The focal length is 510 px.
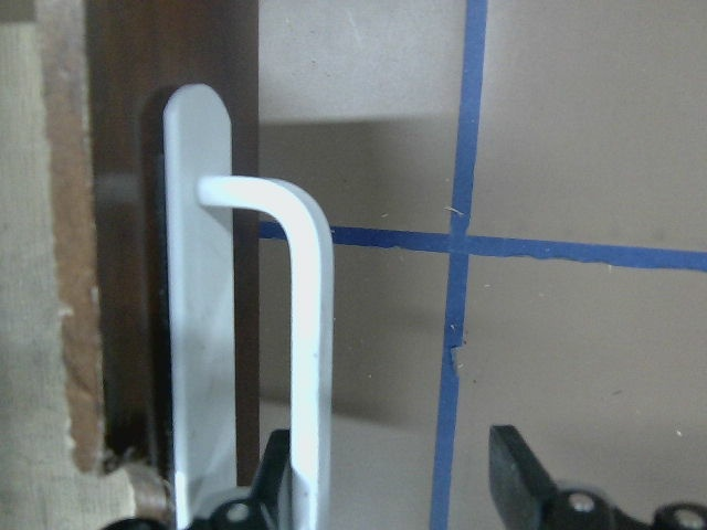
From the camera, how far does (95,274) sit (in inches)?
4.28

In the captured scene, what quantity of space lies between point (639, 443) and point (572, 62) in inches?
7.40

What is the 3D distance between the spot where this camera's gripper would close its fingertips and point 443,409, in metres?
0.124

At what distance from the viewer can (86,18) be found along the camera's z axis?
0.103m

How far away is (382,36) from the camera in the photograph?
26.0 cm

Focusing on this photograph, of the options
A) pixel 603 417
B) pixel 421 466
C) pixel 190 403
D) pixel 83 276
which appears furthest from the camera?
pixel 421 466

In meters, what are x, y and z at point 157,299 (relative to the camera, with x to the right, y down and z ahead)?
(-0.049, 0.008, 0.127)

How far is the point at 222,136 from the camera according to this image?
0.140 metres

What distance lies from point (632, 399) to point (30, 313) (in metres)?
0.266

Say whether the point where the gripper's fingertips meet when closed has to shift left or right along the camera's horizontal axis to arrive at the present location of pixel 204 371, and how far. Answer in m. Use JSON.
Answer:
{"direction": "left", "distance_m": 0.054}

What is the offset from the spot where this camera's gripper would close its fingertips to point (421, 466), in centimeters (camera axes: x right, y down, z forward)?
(2.5, 5.4, 12.5)

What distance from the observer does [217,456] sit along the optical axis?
15.0 centimetres

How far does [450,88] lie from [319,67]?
0.229 feet

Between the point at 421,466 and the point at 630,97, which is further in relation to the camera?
the point at 421,466

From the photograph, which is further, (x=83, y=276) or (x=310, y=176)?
(x=310, y=176)

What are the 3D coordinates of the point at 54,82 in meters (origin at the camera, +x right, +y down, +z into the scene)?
(-0.062, -0.038, 0.105)

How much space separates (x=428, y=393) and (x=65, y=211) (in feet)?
0.703

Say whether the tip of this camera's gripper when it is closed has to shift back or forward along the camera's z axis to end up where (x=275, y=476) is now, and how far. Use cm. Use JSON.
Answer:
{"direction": "back", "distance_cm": 3.4}

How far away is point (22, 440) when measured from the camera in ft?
0.623

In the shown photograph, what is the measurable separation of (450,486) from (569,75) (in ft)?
0.724

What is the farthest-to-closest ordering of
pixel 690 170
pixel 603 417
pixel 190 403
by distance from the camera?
pixel 603 417 → pixel 690 170 → pixel 190 403

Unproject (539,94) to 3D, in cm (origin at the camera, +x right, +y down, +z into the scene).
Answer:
(8.8, -8.2, 24.5)

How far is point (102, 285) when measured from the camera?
0.363ft

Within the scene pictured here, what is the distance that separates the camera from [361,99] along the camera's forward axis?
0.877 feet

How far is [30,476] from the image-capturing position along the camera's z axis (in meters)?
0.191

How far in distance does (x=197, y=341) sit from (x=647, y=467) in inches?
9.25

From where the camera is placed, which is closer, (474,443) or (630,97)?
(630,97)
